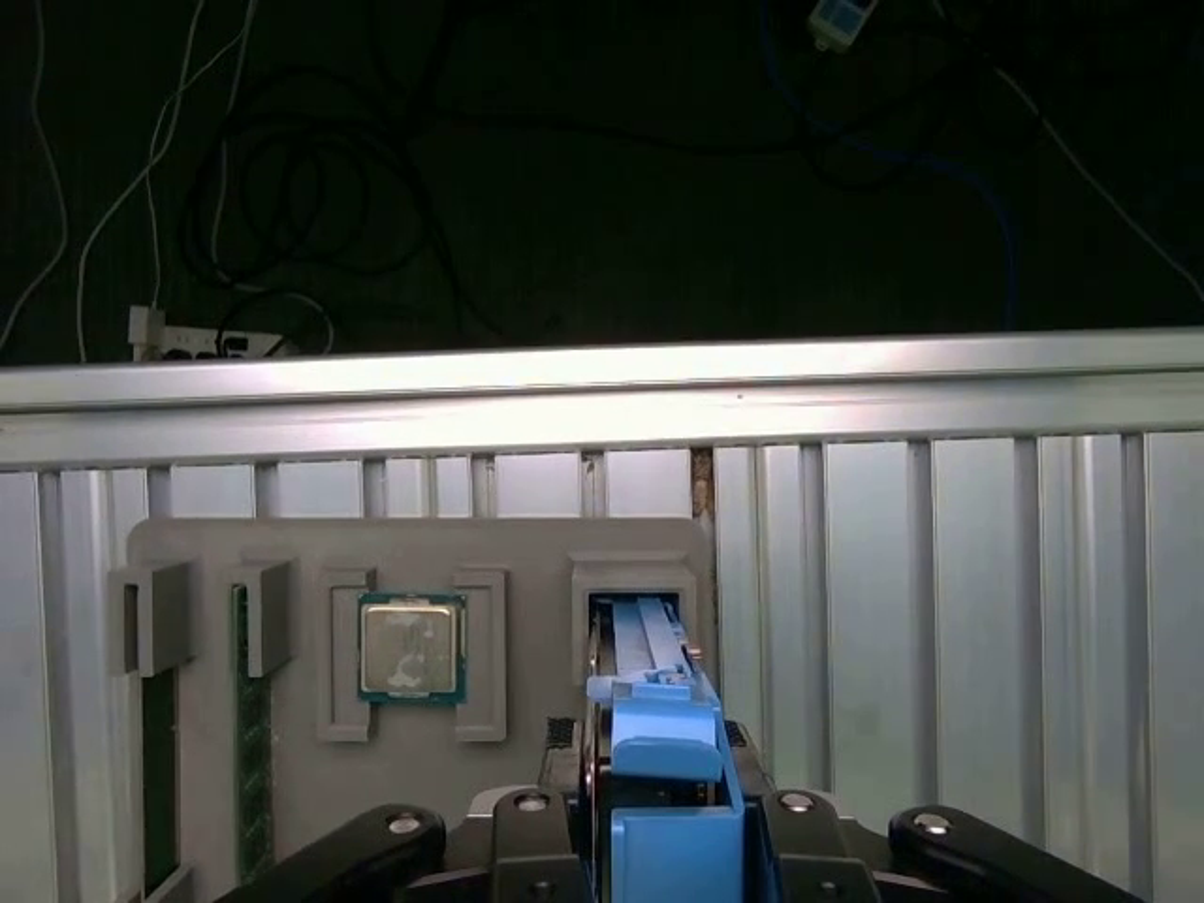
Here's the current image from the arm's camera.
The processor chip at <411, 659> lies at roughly 25.2 cm from the camera.
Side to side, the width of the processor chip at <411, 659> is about 3.4 cm.
